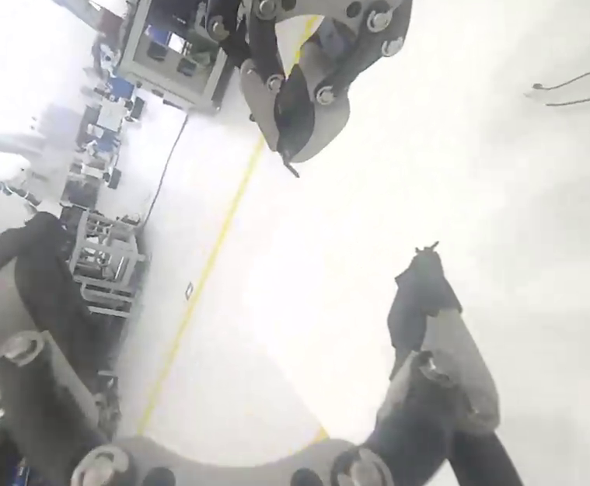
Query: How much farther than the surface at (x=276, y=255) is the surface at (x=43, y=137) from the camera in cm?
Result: ~424.1 centimetres.
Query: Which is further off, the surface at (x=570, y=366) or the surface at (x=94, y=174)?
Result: The surface at (x=94, y=174).
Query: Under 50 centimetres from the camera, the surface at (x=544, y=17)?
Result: Yes.
